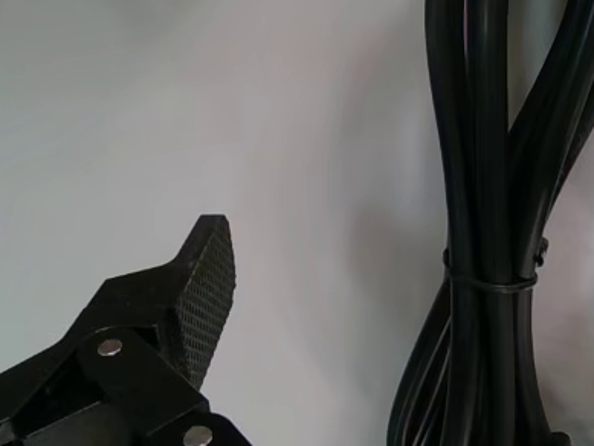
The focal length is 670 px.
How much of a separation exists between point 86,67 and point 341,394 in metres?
0.132

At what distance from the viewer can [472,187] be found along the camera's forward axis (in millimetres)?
133

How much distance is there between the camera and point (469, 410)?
5.78 inches

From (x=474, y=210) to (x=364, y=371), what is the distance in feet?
0.257

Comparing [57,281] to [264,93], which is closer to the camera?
[264,93]

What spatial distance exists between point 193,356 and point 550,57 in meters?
0.091

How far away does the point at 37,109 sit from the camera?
24.3 centimetres

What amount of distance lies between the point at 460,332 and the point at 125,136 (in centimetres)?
13.0

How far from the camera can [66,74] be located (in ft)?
0.757

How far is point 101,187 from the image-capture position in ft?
0.771

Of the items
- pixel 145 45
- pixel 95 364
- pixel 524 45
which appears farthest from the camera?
pixel 145 45

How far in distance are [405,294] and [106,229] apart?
0.364 ft

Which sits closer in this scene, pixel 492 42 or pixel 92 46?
pixel 492 42

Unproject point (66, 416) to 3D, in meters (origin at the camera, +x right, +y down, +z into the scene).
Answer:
(-0.033, 0.028, 0.106)

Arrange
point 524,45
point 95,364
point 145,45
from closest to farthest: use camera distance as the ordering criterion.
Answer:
point 95,364, point 524,45, point 145,45

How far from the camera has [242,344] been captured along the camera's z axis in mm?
218

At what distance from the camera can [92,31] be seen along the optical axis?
220 mm

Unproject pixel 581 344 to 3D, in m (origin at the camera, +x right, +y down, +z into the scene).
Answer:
(0.070, 0.030, 0.157)

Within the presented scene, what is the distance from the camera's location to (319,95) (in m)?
0.181

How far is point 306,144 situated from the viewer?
0.613 feet

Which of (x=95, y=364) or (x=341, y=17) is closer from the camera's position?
(x=95, y=364)

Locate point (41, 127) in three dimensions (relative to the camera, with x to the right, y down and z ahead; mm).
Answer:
(-86, -33, 244)

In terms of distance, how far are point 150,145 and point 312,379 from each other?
8.9 centimetres
